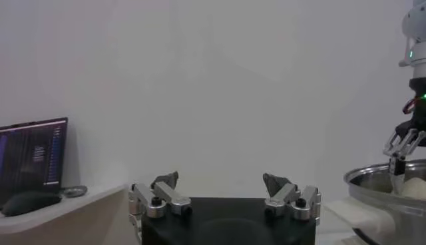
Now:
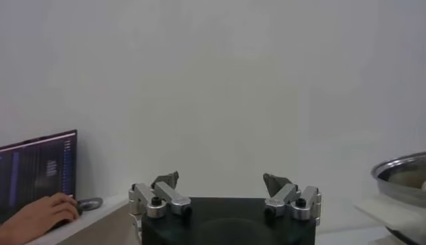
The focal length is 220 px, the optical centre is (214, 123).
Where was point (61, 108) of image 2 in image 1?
[53, 95]
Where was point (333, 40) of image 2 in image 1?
[325, 50]
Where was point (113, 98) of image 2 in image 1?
[106, 89]
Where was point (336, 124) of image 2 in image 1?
[321, 131]
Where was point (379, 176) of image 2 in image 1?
[351, 181]
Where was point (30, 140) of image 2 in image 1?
[19, 125]
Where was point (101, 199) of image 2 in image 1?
[86, 187]
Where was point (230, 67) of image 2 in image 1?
[224, 68]
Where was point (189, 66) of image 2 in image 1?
[184, 64]
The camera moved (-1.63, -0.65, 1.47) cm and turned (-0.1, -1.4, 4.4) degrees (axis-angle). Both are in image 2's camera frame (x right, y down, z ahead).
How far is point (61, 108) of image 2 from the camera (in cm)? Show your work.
Same point in image 1: (53, 95)
Lens distortion: small
Corrected for the turn = (53, 95) rotated by (0.1, 1.4, -4.4) degrees = (59, 107)
Shift in x = 59 - 61 = -2 px, too small to triangulate
Depth ≈ 77.2 cm
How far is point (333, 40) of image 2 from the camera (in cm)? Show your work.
Same point in image 1: (325, 50)
Lens distortion: small
Corrected for the turn = (325, 50) rotated by (0.1, 1.4, -4.4) degrees = (326, 40)
Shift in x = 326 - 333 = -7 px, too small to triangulate
Depth ≈ 63.1 cm
